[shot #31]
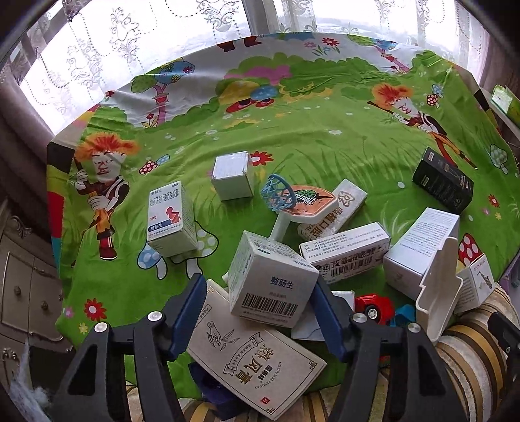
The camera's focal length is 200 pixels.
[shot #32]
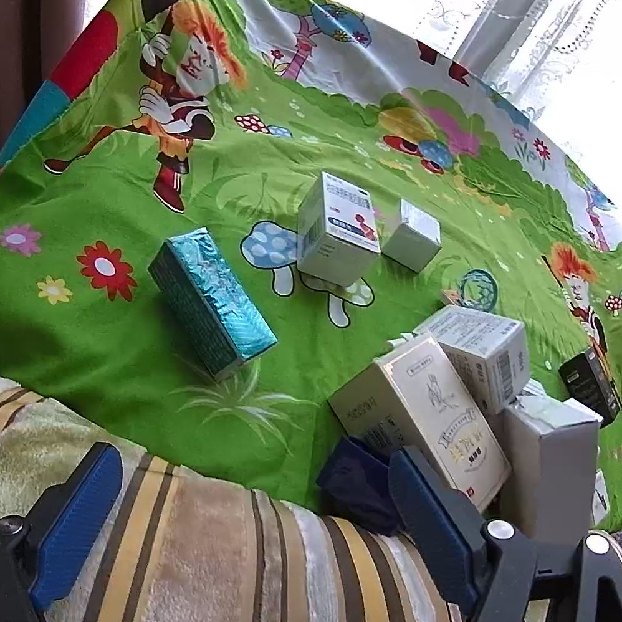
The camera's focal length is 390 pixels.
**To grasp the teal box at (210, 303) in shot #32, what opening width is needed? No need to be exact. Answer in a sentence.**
It measures about 36 mm.

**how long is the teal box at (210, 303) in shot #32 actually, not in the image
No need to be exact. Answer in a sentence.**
It's 69 mm long.

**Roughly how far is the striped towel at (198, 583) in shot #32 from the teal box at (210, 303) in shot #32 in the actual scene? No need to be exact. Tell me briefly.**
Best guess: 118 mm.

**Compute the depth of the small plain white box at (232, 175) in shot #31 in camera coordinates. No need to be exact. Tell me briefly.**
Estimated at 201 mm.

